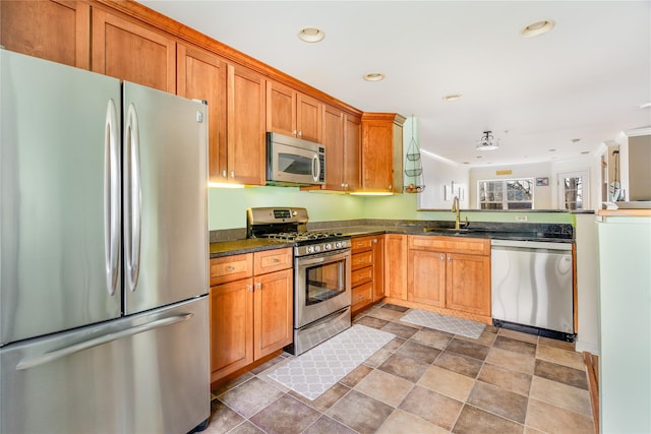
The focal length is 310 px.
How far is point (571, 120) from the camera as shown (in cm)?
441

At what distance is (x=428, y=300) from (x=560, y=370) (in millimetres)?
1394

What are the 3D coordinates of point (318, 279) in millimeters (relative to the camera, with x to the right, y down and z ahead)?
(-60, 560, 2812)

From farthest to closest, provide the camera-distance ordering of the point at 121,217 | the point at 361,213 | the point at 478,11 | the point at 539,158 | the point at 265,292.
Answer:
the point at 539,158
the point at 361,213
the point at 265,292
the point at 478,11
the point at 121,217

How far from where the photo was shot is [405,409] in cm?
191

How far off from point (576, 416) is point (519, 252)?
60.4 inches

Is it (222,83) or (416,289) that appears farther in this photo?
(416,289)

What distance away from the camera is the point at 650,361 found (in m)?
1.33

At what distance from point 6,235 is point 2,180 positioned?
0.62 feet

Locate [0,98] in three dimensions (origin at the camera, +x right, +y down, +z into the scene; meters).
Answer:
(-1.11, -0.41, 1.06)

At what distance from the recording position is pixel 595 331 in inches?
102

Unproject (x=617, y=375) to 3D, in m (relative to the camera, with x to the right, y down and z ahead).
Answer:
(1.30, 0.70, 1.38)

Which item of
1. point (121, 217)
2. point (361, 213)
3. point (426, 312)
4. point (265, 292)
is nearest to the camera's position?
point (121, 217)

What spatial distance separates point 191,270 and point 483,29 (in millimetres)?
2372

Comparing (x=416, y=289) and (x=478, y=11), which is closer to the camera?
(x=478, y=11)

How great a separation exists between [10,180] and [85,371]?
788mm

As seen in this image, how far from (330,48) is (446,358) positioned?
2.59m

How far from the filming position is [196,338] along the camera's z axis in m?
1.68

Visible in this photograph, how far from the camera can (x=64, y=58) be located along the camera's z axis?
63.8 inches

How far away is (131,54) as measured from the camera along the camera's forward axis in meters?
1.87

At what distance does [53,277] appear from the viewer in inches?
46.4

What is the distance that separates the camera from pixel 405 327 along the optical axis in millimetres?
3148
